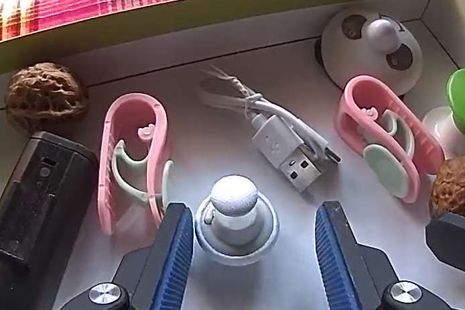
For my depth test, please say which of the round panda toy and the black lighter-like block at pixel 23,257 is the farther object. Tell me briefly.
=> It would be the round panda toy.
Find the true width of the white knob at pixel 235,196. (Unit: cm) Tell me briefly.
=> About 1.3 cm across.
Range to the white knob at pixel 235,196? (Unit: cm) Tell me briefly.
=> Looks like 10.9 cm.
